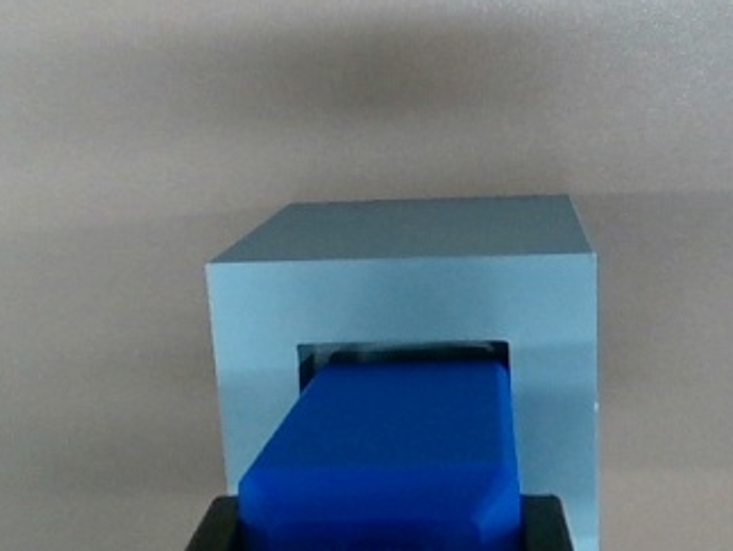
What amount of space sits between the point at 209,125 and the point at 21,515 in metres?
0.156

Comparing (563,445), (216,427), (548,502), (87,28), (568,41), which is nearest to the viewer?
(548,502)

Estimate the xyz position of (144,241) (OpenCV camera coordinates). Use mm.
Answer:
(-72, -12, 293)

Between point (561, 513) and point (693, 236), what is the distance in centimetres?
15.5

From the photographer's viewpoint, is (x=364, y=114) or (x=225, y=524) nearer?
(x=225, y=524)

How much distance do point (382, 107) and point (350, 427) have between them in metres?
0.130

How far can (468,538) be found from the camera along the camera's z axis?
14.1 cm

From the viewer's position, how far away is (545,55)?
10.19 inches

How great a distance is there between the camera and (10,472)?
32.1 centimetres

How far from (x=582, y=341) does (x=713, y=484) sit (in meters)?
0.118

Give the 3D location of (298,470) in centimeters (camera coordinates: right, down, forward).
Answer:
(-1.1, 3.3, 15.1)

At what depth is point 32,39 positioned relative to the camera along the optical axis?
0.927 feet

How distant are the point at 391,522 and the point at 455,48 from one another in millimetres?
164

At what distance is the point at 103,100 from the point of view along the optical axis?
0.931ft

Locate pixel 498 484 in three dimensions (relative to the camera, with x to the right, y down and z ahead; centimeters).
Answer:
(2.2, 3.4, 14.4)

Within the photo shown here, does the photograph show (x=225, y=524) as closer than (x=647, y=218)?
Yes

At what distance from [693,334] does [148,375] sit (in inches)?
7.08

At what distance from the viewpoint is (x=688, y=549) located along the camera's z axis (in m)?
0.289

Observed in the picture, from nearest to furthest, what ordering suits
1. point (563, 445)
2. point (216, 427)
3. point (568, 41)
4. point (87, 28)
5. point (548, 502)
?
point (548, 502), point (563, 445), point (568, 41), point (87, 28), point (216, 427)

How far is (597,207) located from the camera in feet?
0.877

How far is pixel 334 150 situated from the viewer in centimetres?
27.6

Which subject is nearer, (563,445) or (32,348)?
(563,445)

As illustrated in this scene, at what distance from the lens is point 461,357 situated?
210 mm
